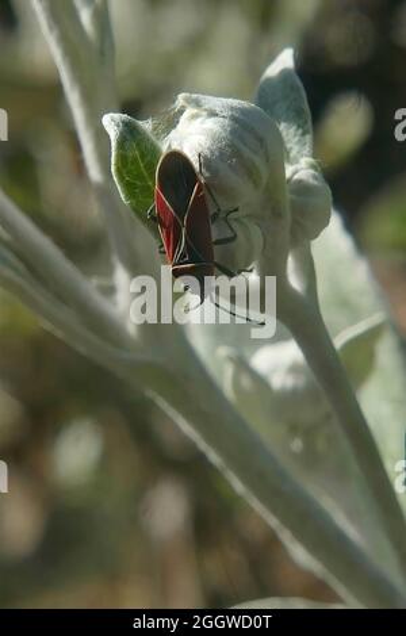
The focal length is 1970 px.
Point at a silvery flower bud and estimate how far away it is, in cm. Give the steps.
Pixel: (232, 167)
Edges: (214, 98), (253, 261)
Size in pixels = √((253 - 214)² + (261 - 98)²) = 168 px
True size ≈ 1.2 cm
Depth = focal length · true size / size in pixels = 1970 · 1.2 / 168 = 14.1 cm
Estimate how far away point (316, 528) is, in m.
0.168
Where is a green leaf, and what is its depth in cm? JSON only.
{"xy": [133, 163], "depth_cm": 14.1}
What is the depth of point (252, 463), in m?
0.167
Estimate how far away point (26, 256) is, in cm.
16.3
